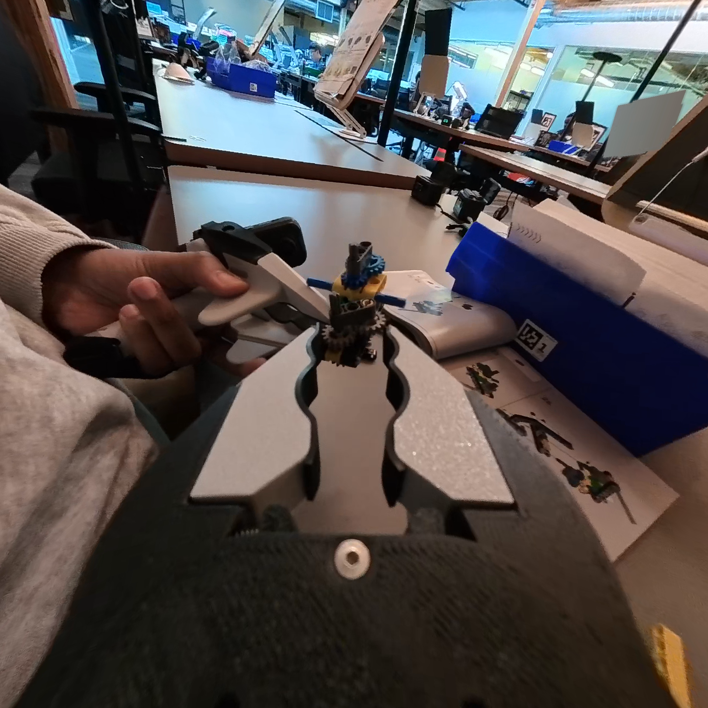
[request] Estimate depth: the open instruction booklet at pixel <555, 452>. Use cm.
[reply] 24.6 centimeters.
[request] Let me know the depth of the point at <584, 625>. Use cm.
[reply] 4.6 centimeters.
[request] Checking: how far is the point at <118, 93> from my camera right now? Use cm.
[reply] 60.0 centimeters.
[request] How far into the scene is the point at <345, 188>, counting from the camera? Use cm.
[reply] 71.1 centimeters.
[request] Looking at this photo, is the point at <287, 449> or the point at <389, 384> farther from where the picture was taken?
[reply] The point at <389, 384>.
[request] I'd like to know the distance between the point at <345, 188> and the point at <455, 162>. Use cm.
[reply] 297.7 centimeters.
